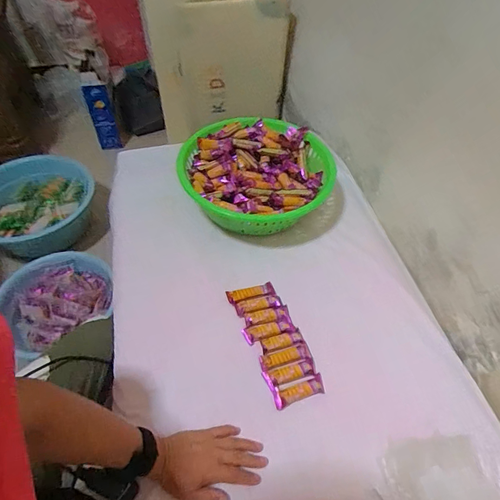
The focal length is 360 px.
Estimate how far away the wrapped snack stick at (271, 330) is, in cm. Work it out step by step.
Endpoints: (244, 338), (291, 321)
Real span ≈ 9.1 cm
Span in pixels = √((291 - 244)² + (338 - 321)²) = 50 px
Distance from the camera = focal length × real span / span in pixels = 360 × 9.1 / 50 = 65.5 cm
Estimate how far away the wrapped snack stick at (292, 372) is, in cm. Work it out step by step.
Endpoints: (265, 381), (315, 367)
Real span ≈ 8.8 cm
Span in pixels = √((315 - 265)² + (381 - 367)²) = 52 px
Distance from the camera = focal length × real span / span in pixels = 360 × 8.8 / 52 = 60.9 cm
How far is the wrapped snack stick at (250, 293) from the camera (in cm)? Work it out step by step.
Endpoints: (227, 299), (273, 286)
Real span ≈ 9.3 cm
Span in pixels = √((273 - 227)² + (299 - 286)²) = 48 px
Distance from the camera = focal length × real span / span in pixels = 360 × 9.3 / 48 = 69.8 cm
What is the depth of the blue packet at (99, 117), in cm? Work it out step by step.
Endpoints: (92, 85), (114, 149)
Real span ≈ 31.6 cm
Span in pixels = √((114 - 92)² + (149 - 85)²) = 68 px
Distance from the camera = focal length × real span / span in pixels = 360 × 31.6 / 68 = 167.3 cm
